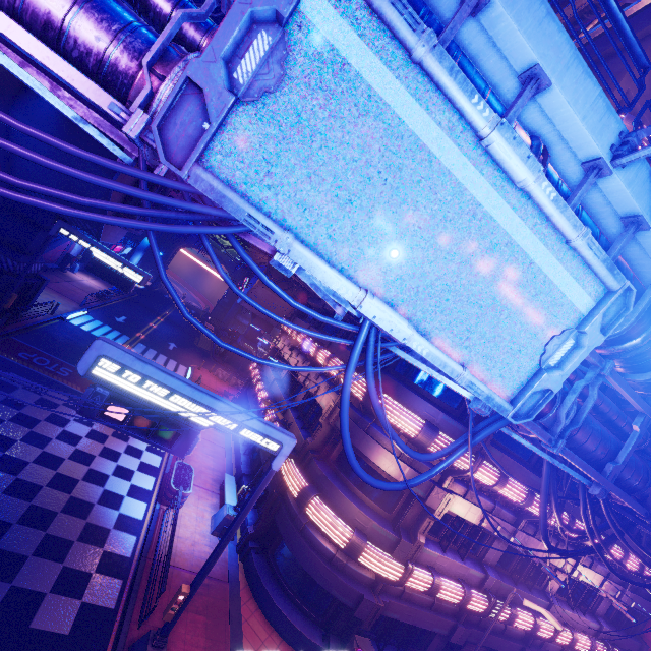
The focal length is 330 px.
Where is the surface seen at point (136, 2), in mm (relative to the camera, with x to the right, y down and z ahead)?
(-2806, -4802, 4840)

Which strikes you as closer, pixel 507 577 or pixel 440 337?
pixel 440 337

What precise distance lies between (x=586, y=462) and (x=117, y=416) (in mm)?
11903

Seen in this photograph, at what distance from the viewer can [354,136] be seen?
4098 mm

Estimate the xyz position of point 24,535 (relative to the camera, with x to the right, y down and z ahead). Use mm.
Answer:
(-9206, 6433, 9969)

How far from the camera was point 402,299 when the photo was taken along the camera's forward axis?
4922 mm

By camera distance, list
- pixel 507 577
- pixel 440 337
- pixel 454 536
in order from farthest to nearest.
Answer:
pixel 507 577, pixel 454 536, pixel 440 337

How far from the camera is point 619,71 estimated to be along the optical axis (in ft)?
48.2

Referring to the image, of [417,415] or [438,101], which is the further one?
[417,415]

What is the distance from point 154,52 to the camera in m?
4.06

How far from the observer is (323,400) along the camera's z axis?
1605 cm

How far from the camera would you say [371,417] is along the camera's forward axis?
1324 centimetres

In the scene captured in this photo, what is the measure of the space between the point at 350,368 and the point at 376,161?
3.92 metres

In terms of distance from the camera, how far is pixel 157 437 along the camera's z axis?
770 centimetres

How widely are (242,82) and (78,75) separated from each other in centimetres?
203

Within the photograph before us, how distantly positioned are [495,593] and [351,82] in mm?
19270

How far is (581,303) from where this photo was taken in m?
5.63

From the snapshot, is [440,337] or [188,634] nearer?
[440,337]

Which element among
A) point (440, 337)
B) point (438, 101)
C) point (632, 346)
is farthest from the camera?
point (632, 346)

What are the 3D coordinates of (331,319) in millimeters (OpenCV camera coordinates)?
(122, -122, 7113)

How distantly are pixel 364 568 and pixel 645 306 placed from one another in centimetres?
1175

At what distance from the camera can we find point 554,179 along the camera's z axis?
18.9 feet

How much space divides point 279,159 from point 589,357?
7951 millimetres
